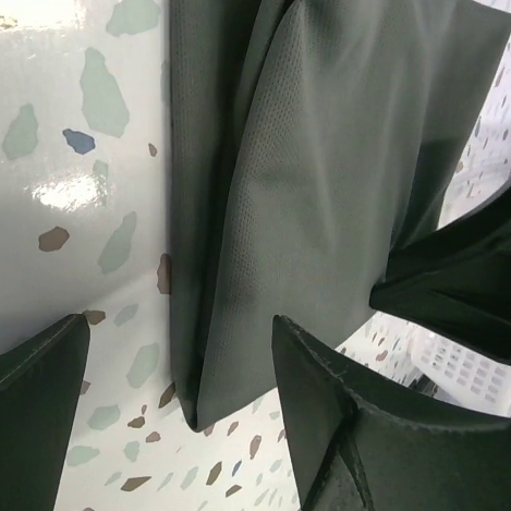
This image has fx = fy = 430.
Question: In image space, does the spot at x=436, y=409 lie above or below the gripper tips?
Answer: Below.

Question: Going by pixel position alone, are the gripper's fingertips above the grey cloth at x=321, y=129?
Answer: No.

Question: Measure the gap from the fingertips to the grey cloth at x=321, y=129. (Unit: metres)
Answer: 0.102m.

